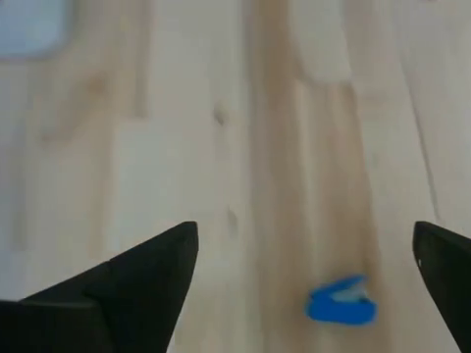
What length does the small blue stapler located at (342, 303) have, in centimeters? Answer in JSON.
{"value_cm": 3.8}

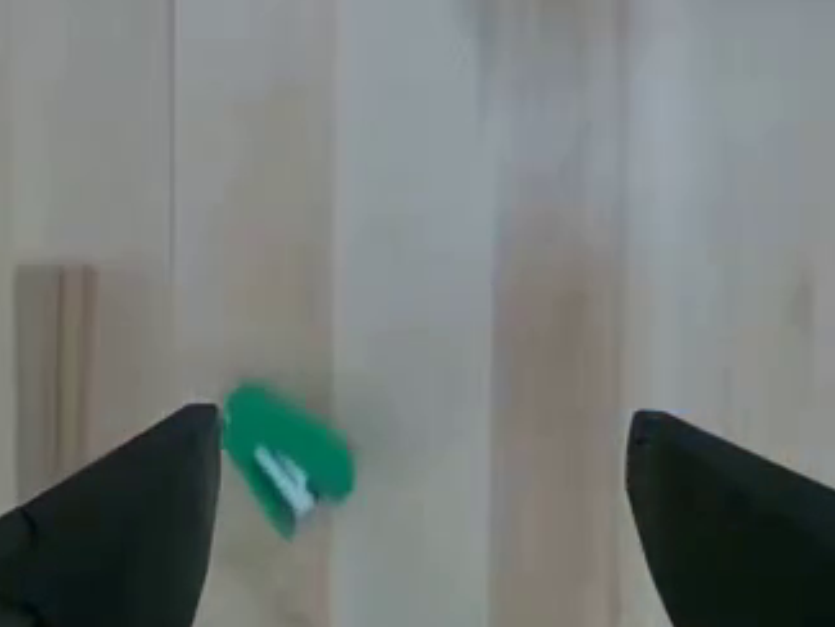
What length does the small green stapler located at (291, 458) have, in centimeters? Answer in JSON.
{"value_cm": 3.8}

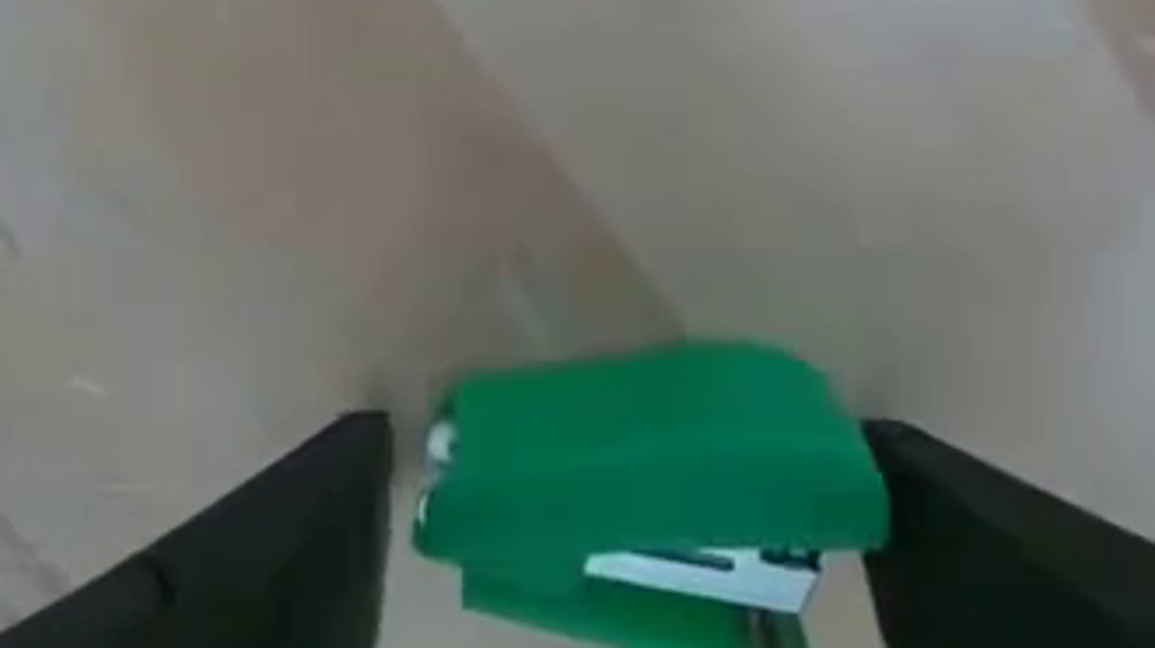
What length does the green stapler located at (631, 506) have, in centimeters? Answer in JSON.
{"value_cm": 3.8}

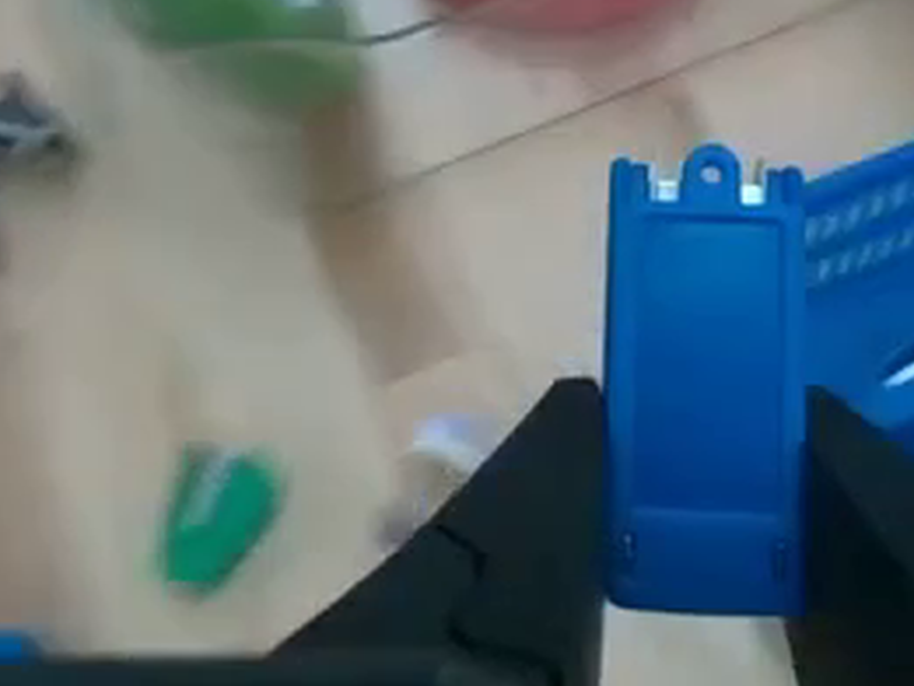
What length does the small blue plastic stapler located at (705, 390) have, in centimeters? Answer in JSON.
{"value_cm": 4.2}

